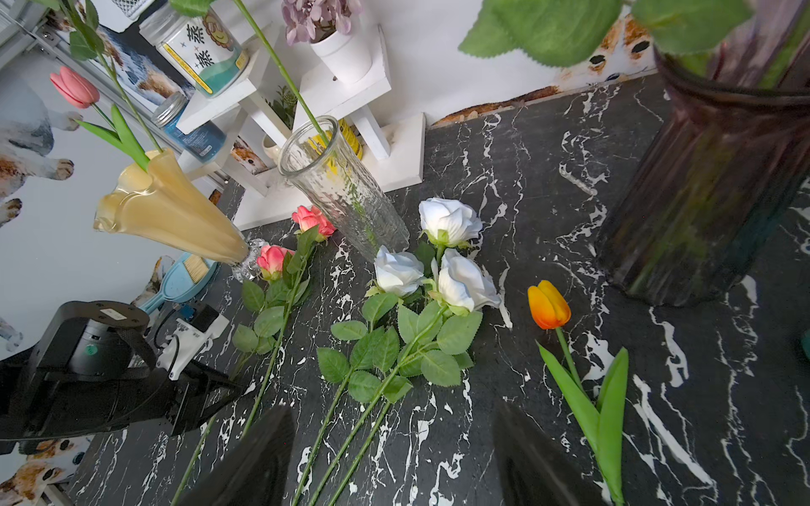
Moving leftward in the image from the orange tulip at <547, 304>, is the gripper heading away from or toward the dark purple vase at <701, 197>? Away from
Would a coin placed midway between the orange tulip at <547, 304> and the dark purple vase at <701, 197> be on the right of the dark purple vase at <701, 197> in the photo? No
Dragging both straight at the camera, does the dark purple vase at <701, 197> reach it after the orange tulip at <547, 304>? No
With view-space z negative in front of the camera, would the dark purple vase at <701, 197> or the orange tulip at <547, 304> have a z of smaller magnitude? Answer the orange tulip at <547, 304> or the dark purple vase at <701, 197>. The dark purple vase
